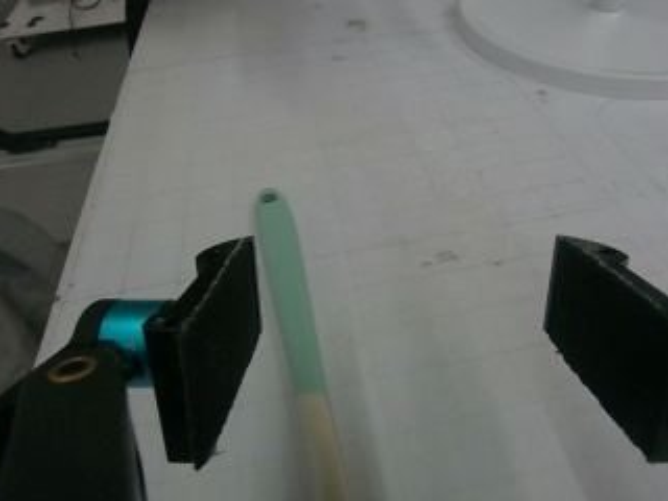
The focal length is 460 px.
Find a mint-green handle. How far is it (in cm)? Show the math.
Position in the image: (278, 234)
Edge pixels: (271, 296), (308, 288)
Apparent span = sqrt((308 - 271)**2 + (296 - 288)**2) = 38 px
Real span ~ 1.5 cm
Depth = focal length * real span / apparent span = 460 * 1.5 / 38 = 18.2 cm
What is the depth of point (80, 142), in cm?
136.3
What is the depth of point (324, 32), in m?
0.335
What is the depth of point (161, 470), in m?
0.139
